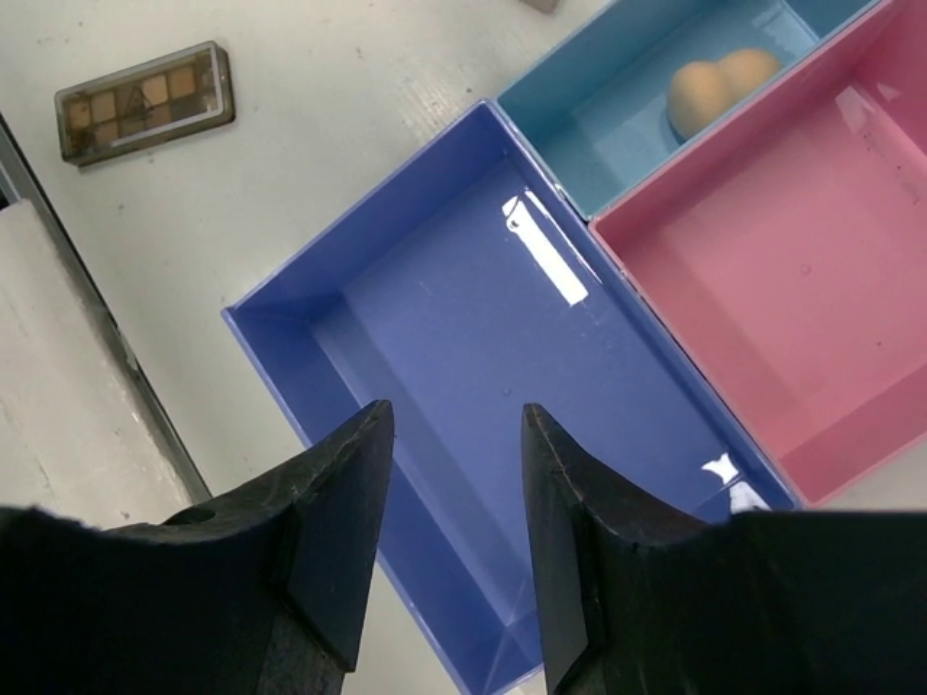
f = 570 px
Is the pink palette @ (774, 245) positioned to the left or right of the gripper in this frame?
right
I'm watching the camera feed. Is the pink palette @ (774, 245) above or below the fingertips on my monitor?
above
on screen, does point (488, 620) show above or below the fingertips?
below
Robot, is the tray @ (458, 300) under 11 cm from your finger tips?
nope
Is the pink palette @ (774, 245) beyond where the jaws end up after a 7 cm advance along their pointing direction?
yep
